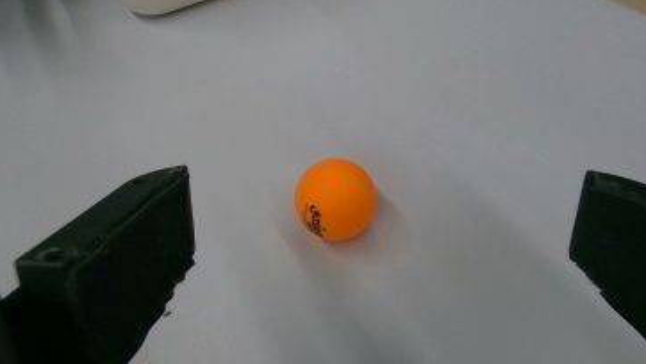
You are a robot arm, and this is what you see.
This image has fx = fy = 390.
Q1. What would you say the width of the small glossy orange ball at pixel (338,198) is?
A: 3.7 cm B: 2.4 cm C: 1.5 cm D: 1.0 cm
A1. A: 3.7 cm

